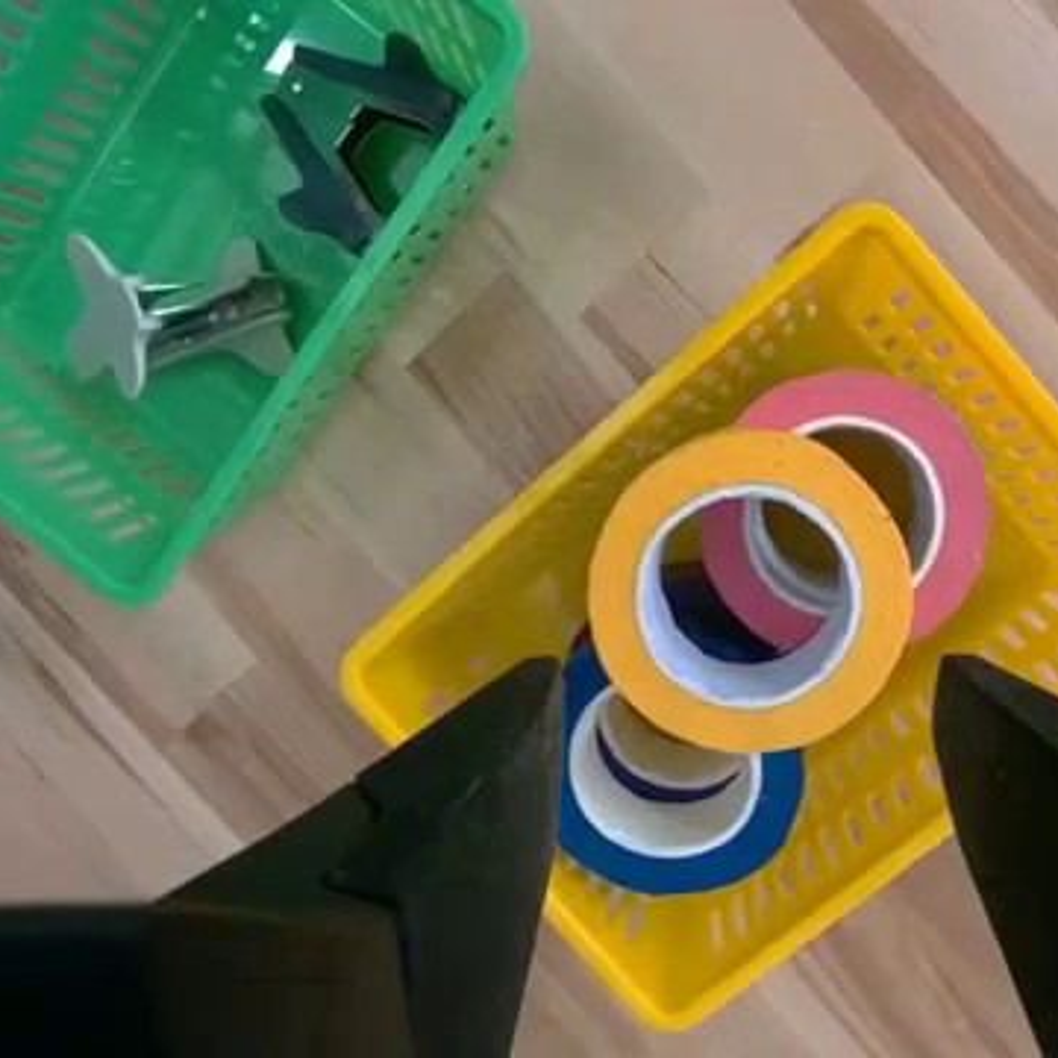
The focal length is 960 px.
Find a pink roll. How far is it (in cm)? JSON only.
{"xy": [777, 592], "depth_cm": 20.1}
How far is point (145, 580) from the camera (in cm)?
20.8
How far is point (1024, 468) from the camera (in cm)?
21.2
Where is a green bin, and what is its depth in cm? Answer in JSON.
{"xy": [45, 119], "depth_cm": 23.2}
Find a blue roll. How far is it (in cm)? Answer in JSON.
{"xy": [665, 850], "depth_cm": 21.2}
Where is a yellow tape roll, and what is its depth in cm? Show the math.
Location: (777, 703)
Opposite edges: (636, 480), (862, 707)
Span in the image = sqrt((862 - 636)^2 + (707 - 480)^2) = 320 px
True span ≈ 6.0 cm
Distance = focal length * true span / span in the image = 960 * 6.0 / 320 = 18.0 cm
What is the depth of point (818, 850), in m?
0.219
